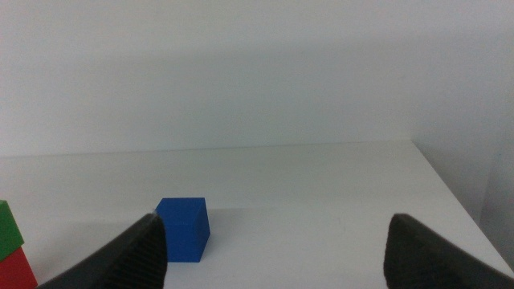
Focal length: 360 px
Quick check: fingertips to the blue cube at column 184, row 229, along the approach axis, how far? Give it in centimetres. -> 21.9 centimetres
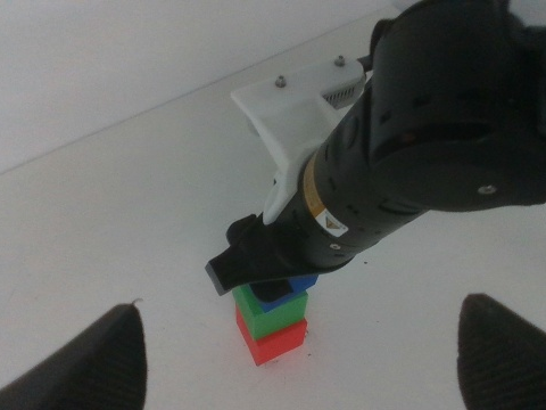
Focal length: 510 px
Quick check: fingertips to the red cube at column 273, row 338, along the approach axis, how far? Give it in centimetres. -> 27.7 centimetres
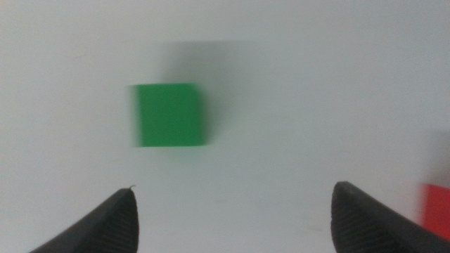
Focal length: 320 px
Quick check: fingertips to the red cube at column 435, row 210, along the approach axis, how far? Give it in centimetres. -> 11.4 centimetres
